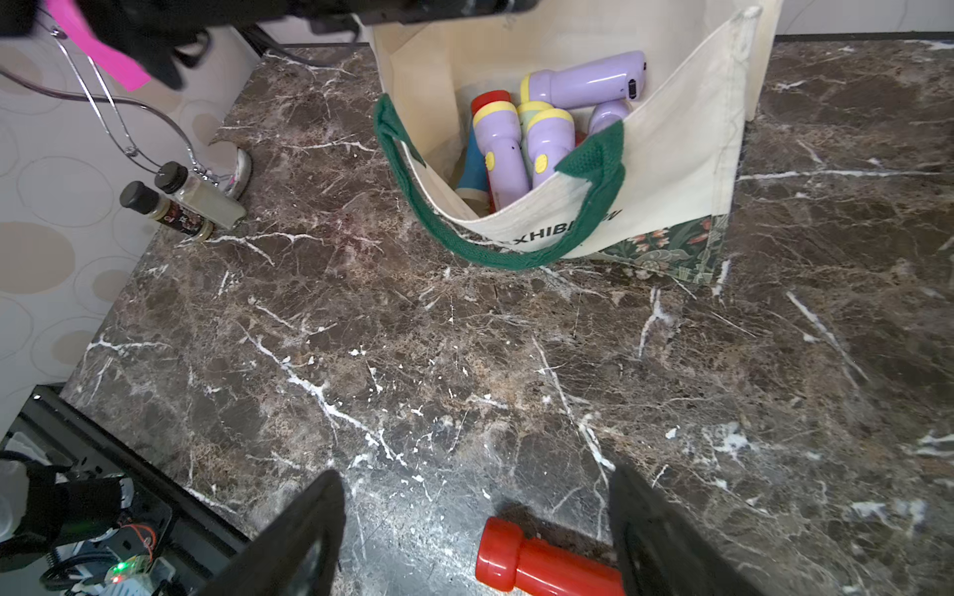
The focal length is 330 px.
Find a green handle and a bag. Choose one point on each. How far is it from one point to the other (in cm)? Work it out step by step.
Green handle: pixel (594, 164), depth: about 17.2 cm
Bag: pixel (634, 201), depth: about 23.2 cm
Offset in the image plane: about 4.9 cm
Depth offset = 23.2 - 17.2 = 6.0 cm
Total distance = sqrt(offset in the image plane^2 + depth offset^2) = sqrt(4.9^2 + 6.0^2) = 7.7 cm
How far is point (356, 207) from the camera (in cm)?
49.2
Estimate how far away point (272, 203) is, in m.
0.544
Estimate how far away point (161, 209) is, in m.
0.489
